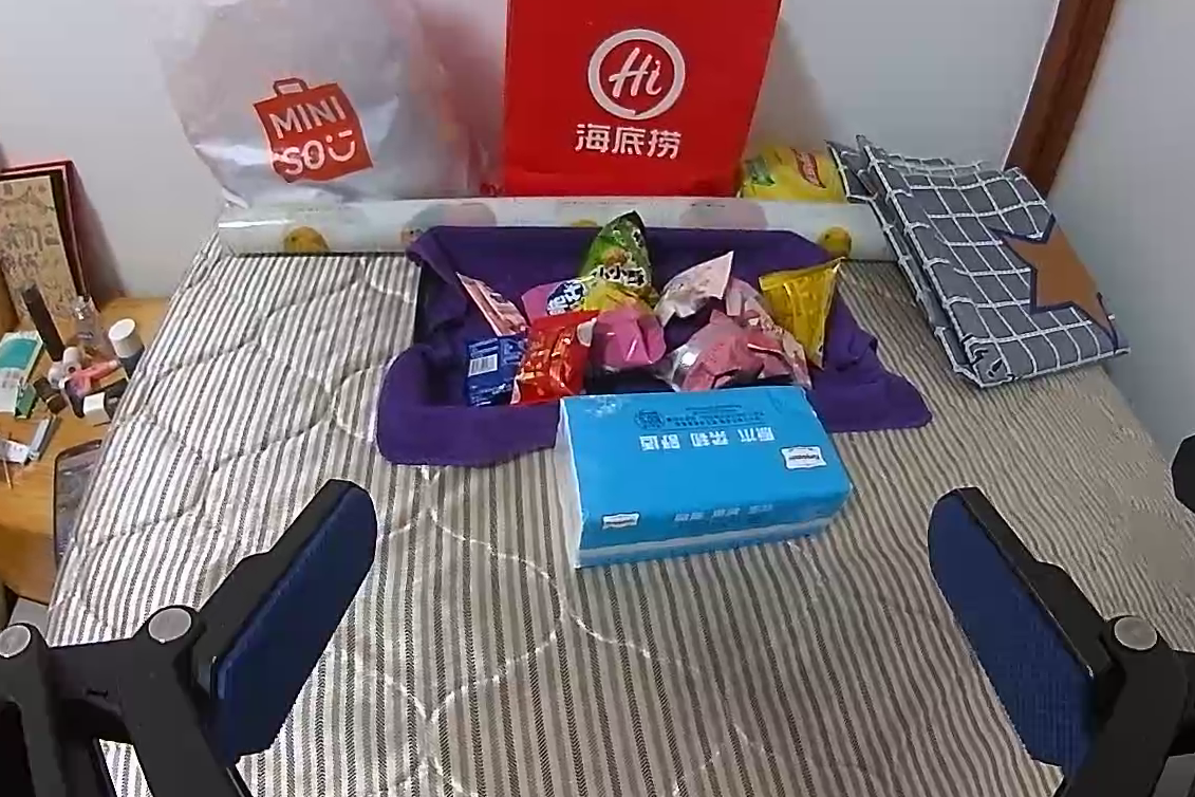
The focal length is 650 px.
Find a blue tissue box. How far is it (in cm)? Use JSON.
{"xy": [731, 467], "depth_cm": 34.5}
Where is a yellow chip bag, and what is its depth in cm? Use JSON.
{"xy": [801, 295], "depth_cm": 47.0}
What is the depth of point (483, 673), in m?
0.28
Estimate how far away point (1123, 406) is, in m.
0.54
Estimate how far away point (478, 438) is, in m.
0.38
